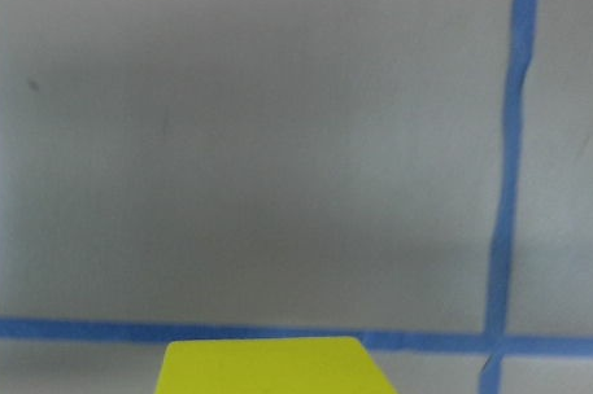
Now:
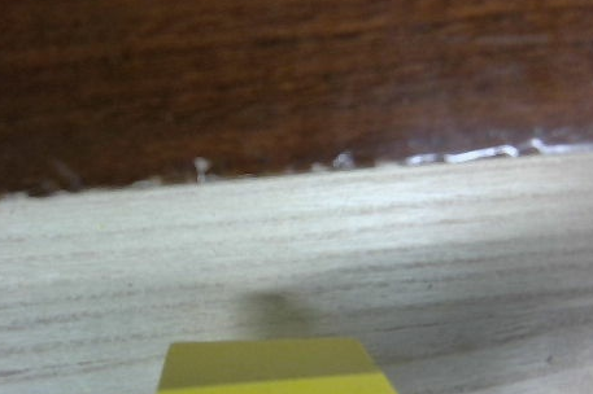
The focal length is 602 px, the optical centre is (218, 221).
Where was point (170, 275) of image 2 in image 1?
out of view
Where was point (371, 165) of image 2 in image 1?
out of view
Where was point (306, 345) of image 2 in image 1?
moved
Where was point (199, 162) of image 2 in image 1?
out of view
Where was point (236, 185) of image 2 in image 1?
out of view
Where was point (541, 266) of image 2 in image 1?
out of view
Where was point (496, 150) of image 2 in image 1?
out of view
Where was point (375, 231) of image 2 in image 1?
out of view
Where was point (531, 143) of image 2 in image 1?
out of view
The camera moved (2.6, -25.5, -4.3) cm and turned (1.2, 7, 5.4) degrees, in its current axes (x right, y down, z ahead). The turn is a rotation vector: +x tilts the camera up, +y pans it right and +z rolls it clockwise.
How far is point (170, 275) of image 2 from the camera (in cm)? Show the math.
Match in image 1: out of view, so can't triangulate
Depth by eye ≈ 18.5 cm
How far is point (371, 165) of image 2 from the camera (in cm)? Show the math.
Match in image 1: out of view, so can't triangulate
Depth by eye ≈ 9.7 cm
